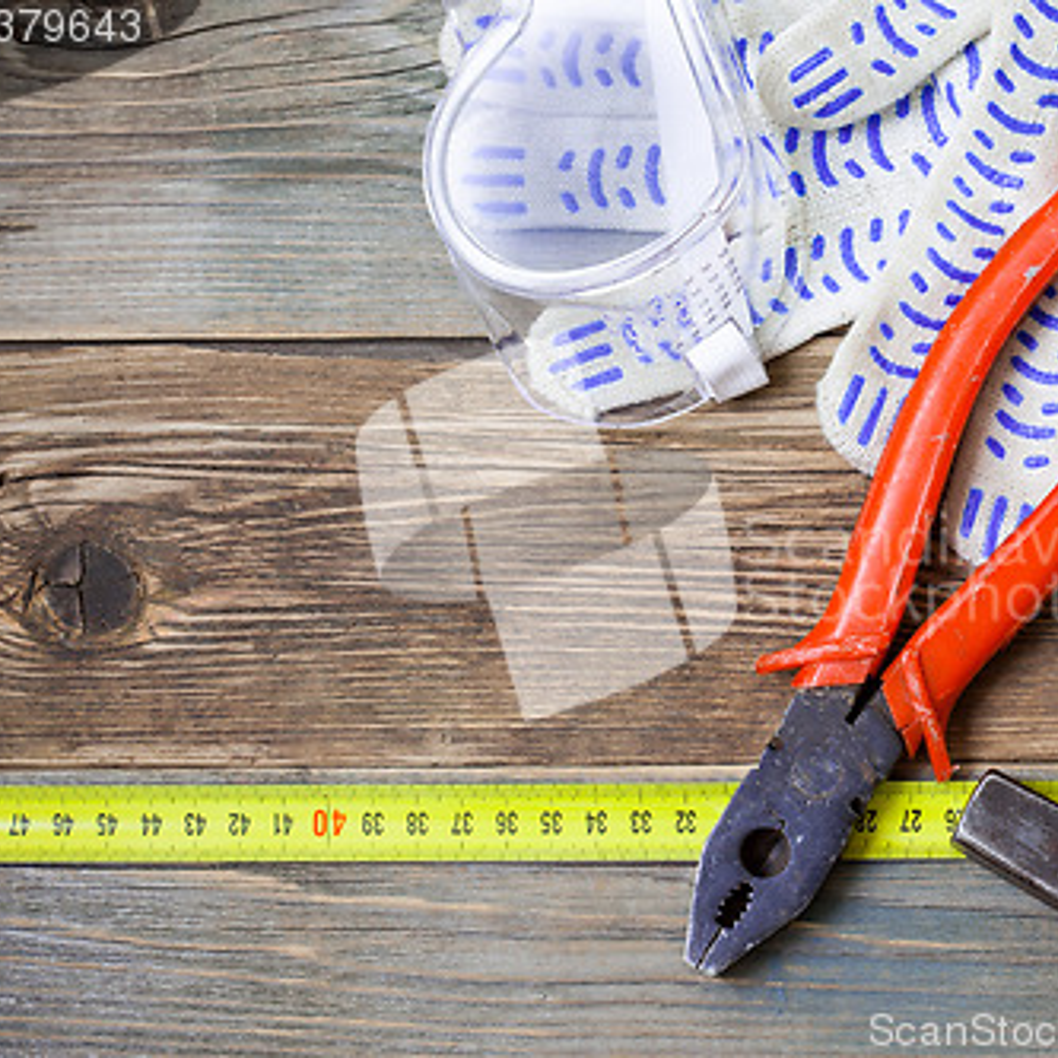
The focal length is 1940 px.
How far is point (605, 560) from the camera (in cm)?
46.8
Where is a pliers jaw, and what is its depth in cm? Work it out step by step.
Location: (789, 821)
Edge pixels: (697, 967), (872, 687)
Size in the image = sqrt((872 - 697)**2 + (967 - 687)**2) = 330 px
Actual size ~ 7.3 cm
Depth = focal length * actual size / size in the image = 1940 * 7.3 / 330 = 42.9 cm
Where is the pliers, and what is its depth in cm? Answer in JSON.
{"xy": [891, 548], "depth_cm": 42.9}
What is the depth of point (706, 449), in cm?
46.9
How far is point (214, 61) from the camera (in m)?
0.49
